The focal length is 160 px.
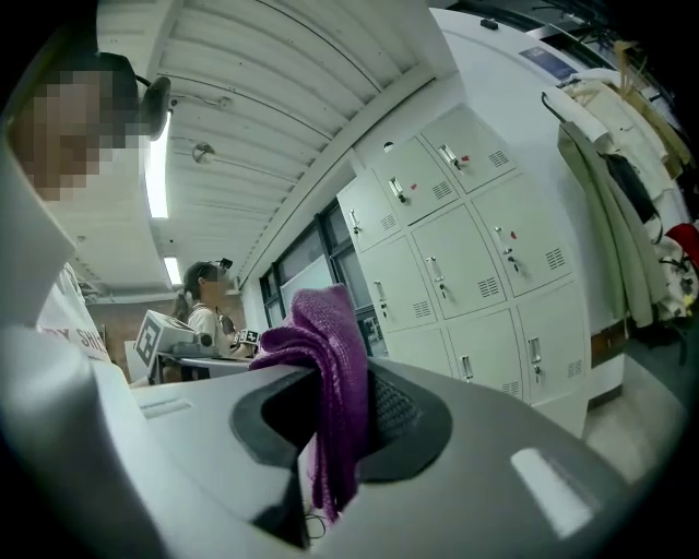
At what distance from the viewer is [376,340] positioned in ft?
6.907

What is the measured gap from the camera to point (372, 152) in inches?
63.93

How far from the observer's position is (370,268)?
0.956m

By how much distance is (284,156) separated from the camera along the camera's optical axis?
1.938 m

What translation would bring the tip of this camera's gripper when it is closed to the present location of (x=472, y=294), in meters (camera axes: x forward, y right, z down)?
(0.513, 0.549, 0.024)

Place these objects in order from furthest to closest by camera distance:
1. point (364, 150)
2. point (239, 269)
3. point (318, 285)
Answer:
point (239, 269), point (318, 285), point (364, 150)

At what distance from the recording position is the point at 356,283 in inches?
91.83

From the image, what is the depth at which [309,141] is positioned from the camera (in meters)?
1.840

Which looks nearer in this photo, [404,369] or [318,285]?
[404,369]

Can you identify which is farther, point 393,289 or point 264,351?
point 393,289

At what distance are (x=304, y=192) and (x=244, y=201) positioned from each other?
1085 mm

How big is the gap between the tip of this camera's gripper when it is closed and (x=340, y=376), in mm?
29

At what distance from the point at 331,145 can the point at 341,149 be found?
9.83 inches

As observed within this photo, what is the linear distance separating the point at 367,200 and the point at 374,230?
0.697 feet

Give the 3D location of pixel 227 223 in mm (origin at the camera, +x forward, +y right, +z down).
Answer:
(2633, -2282, -1011)

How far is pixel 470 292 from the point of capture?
626mm

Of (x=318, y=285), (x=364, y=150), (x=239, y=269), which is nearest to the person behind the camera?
(x=364, y=150)

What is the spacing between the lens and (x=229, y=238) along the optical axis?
299.7 cm

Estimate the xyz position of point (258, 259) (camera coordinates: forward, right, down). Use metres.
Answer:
(3.378, -1.996, -0.384)

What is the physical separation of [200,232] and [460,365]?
4.105 metres

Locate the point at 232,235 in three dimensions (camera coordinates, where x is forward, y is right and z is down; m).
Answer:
(2.945, -2.404, -0.856)

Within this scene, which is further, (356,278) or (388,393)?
(356,278)

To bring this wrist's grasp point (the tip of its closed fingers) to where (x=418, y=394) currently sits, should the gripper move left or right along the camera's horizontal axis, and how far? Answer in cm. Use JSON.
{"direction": "right", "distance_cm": 3.6}

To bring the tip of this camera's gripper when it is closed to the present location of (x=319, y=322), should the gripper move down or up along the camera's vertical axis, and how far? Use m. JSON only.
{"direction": "up", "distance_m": 0.027}

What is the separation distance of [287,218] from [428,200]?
2435mm

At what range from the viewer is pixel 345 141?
181.0 centimetres

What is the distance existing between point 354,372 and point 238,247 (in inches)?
164.86
